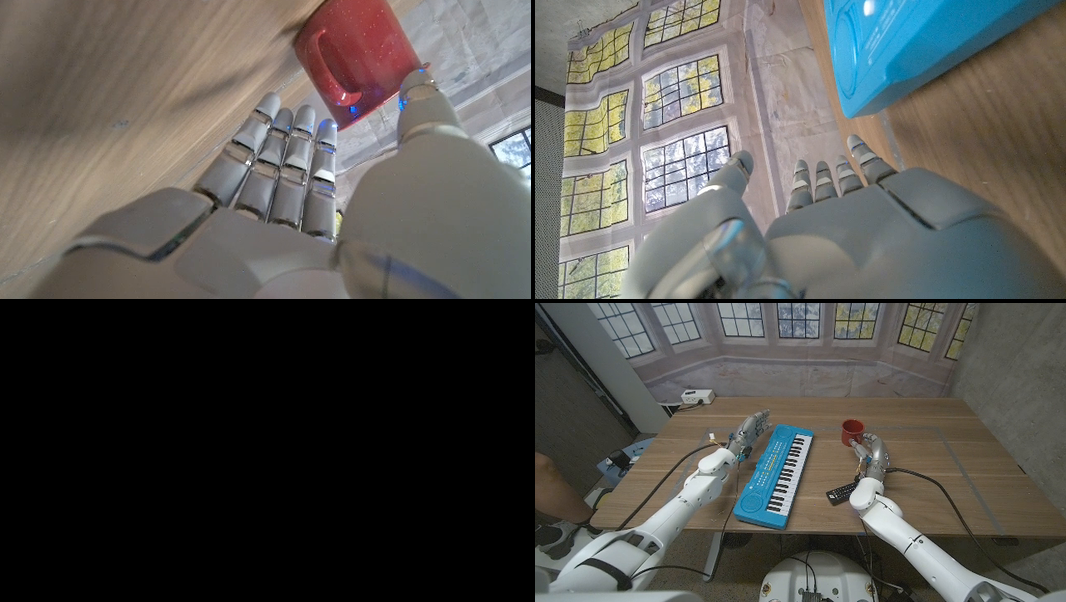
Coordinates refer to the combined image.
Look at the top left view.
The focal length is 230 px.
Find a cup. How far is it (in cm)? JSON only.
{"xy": [357, 49], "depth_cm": 16.6}
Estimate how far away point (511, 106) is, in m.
0.440
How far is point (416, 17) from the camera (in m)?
0.454
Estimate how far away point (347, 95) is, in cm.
16.1
